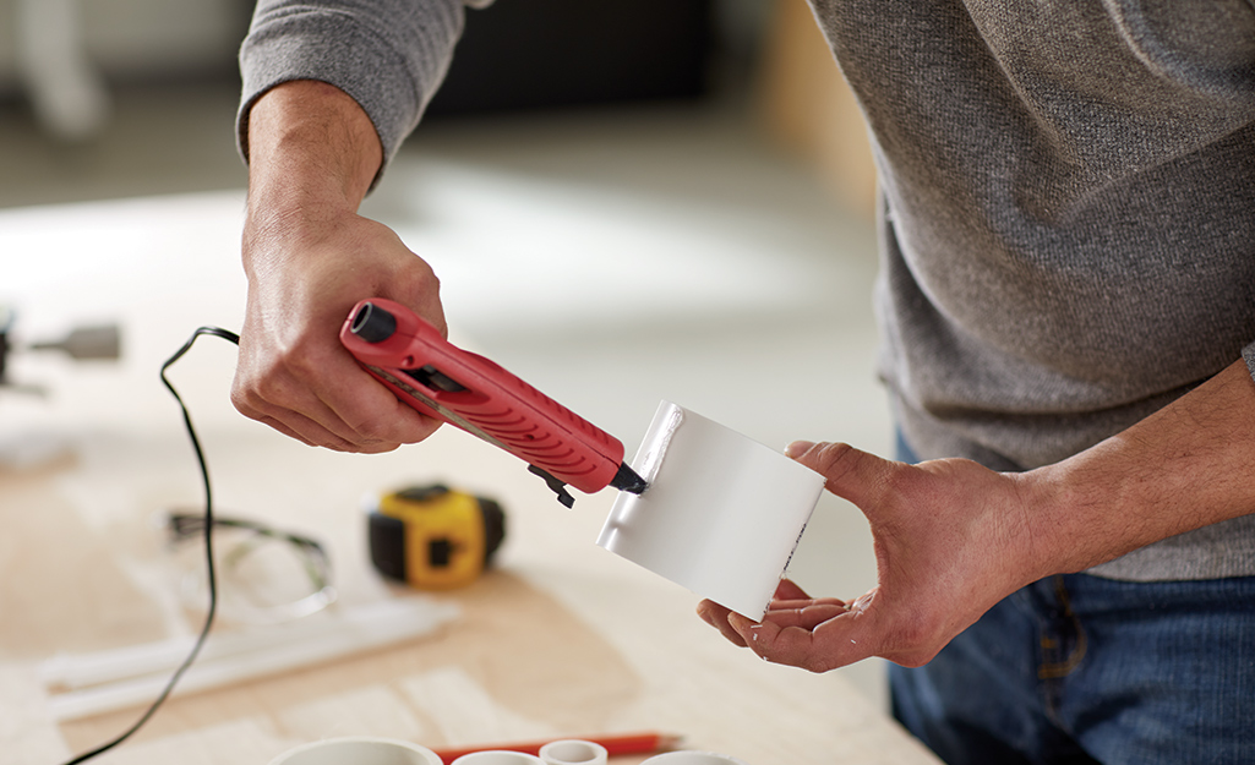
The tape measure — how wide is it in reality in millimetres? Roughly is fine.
Approximately 85 mm

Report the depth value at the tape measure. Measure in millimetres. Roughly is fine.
Approximately 1100 mm

